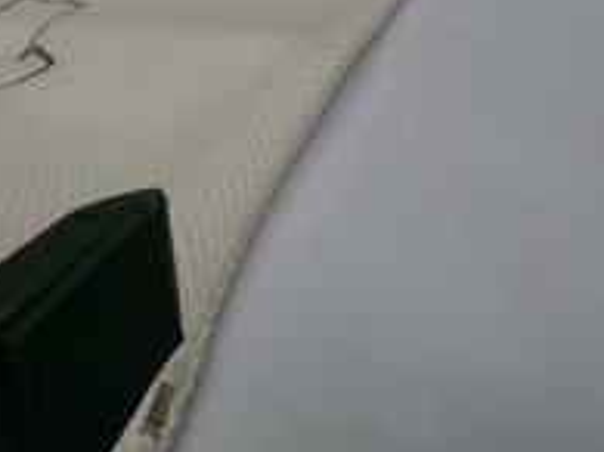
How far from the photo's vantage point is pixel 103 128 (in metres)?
0.250

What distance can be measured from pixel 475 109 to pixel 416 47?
42mm

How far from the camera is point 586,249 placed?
0.629 ft

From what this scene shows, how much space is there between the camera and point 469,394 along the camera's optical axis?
17.1 cm

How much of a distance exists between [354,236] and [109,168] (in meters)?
0.086

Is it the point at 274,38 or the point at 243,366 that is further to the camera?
the point at 274,38

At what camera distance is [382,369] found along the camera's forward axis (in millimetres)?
179

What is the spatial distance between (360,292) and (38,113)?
141 mm

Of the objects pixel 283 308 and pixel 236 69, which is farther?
pixel 236 69

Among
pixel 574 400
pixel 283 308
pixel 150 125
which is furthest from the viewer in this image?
pixel 150 125

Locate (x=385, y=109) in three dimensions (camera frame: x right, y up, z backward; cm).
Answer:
(3.0, 4.2, -24.1)

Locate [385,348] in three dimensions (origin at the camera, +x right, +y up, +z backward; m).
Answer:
(0.023, -0.033, -0.183)

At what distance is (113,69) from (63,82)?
18 millimetres

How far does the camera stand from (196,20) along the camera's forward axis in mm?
285

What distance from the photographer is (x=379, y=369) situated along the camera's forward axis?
179 millimetres

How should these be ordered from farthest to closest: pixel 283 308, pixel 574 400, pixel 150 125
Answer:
pixel 150 125 → pixel 283 308 → pixel 574 400

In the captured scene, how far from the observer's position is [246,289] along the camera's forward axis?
20.2 centimetres

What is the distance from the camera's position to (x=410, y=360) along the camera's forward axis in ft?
0.588

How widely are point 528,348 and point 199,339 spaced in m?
0.088

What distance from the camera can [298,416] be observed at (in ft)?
0.575

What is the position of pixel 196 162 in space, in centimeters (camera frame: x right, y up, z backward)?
(-3.3, 2.1, -22.6)

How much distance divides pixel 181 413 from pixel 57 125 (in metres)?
0.123
